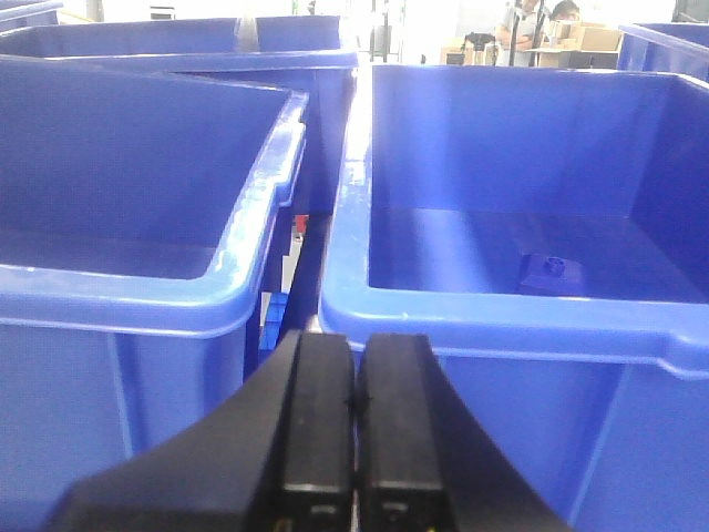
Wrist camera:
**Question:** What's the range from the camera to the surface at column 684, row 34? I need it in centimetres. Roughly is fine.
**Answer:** about 91 centimetres

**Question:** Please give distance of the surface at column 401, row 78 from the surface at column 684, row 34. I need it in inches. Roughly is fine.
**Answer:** about 24 inches

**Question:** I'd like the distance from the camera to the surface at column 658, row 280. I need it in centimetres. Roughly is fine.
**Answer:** about 53 centimetres

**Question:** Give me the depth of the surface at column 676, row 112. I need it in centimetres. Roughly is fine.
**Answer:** about 57 centimetres

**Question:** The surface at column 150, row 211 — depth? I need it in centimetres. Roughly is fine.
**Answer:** about 54 centimetres

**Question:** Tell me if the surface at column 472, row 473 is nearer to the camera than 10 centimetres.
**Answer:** yep

